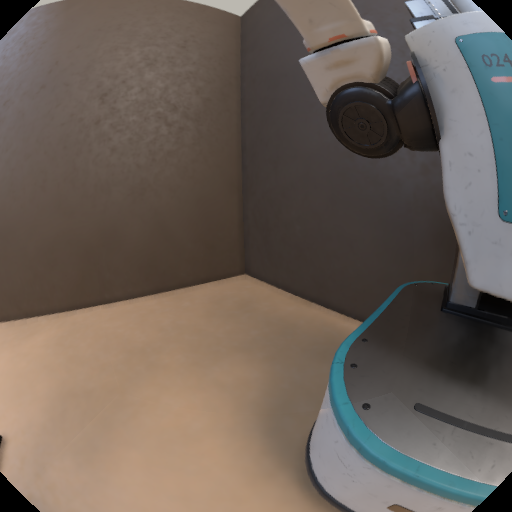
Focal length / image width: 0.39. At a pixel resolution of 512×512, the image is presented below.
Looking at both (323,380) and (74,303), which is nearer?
(323,380)

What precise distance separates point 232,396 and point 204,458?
0.181 meters

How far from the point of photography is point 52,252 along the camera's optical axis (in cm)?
63.8

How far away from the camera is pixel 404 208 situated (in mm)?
506

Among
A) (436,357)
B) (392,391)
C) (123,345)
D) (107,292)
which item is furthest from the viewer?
(107,292)

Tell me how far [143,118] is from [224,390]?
1253mm

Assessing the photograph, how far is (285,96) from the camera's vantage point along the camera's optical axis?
792mm

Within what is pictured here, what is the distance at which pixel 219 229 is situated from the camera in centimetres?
119.2

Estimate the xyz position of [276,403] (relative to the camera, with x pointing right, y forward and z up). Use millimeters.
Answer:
(48, 380, -342)

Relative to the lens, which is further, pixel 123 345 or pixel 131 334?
pixel 131 334

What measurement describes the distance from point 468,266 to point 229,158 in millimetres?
1251

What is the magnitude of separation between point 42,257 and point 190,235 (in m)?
0.865

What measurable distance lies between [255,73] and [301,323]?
4.752 ft

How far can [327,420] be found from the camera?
0.153m

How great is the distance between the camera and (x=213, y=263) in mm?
1206

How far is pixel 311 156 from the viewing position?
768 mm

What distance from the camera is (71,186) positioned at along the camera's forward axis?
0.652m

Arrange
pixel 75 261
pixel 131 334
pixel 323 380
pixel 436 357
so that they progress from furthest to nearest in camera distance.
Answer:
pixel 75 261
pixel 131 334
pixel 323 380
pixel 436 357

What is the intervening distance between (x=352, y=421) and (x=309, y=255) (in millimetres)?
793

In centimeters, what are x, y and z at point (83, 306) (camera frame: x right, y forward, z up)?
(-91.5, 77.0, -26.8)

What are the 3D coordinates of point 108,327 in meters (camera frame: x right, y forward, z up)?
(-0.618, 0.649, -0.299)

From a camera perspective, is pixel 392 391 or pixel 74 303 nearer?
pixel 392 391

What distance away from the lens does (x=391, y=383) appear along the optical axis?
142 millimetres
